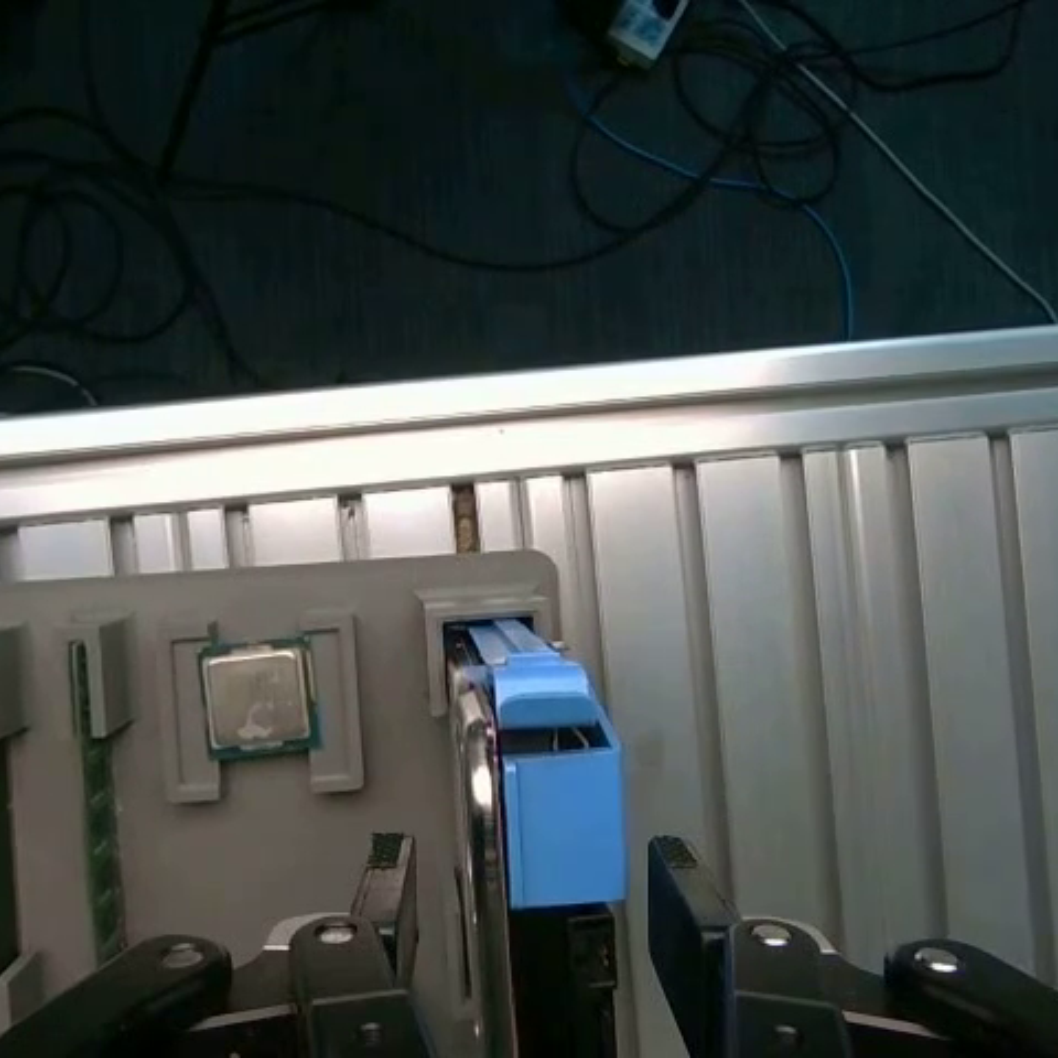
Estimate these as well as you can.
Hey, how wide's the processor chip?
a) 34 millimetres
b) 18 millimetres
a) 34 millimetres
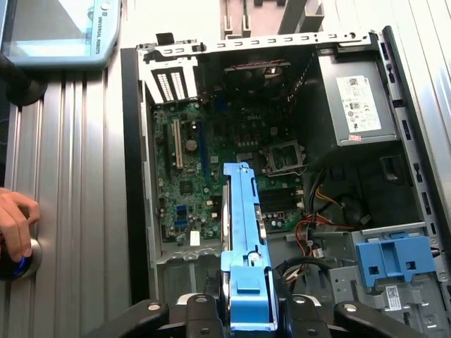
Hey, how wide's the white label at x=362, y=117?
a) 164 millimetres
b) 105 millimetres
c) 43 millimetres
d) 68 millimetres
c) 43 millimetres
